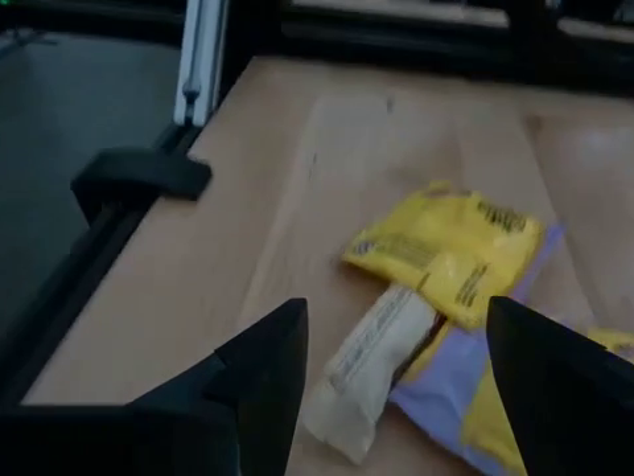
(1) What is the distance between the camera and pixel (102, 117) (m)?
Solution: 1.854
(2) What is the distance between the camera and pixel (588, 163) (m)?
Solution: 0.247
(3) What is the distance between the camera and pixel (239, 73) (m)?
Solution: 0.317
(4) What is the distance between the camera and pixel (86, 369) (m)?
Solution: 0.149
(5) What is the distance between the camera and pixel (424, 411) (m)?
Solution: 0.132
